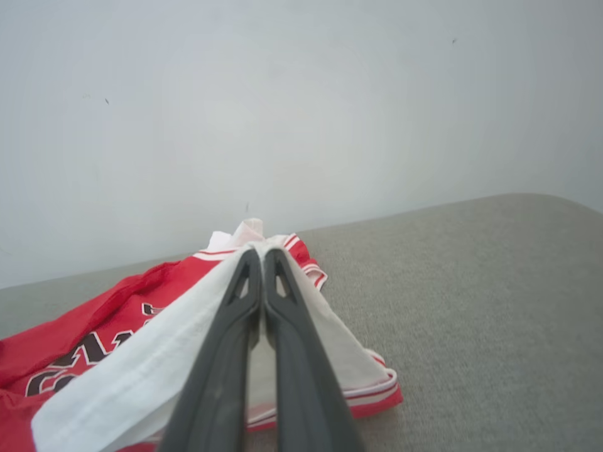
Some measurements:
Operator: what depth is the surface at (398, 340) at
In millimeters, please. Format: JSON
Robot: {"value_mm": 228}
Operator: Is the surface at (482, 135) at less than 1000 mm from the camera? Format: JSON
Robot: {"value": true}
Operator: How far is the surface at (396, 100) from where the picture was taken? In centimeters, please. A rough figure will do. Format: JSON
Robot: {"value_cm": 51}
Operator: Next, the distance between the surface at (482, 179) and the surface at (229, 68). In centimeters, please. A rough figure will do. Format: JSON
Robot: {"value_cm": 46}
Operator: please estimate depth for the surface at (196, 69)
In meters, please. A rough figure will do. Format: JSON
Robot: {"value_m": 0.49}
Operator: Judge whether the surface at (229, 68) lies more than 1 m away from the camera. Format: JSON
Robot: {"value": false}
